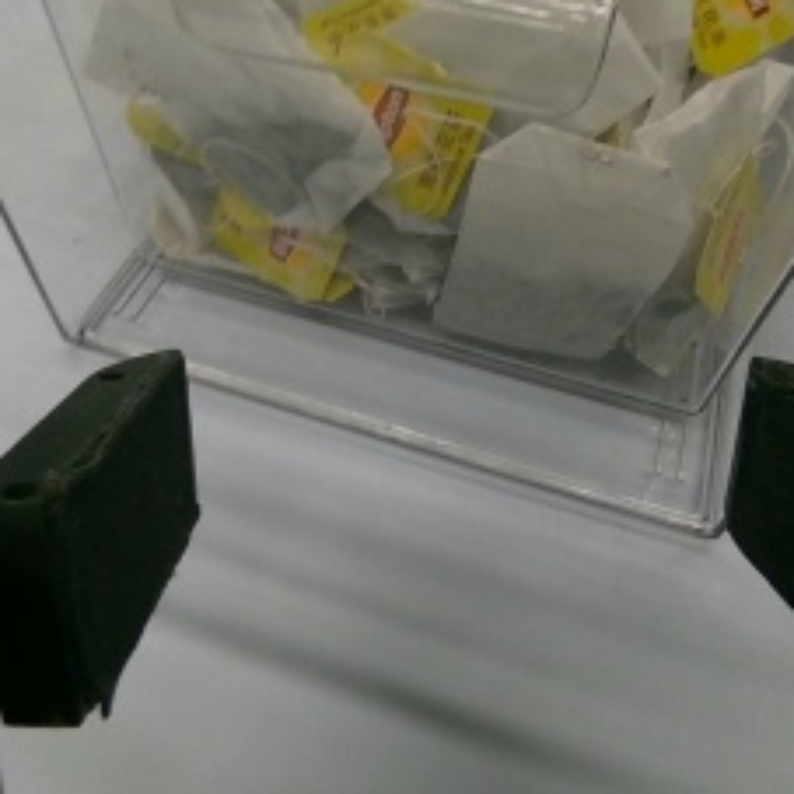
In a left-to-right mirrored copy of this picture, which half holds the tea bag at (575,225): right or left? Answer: left
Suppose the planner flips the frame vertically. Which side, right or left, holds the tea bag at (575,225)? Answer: right
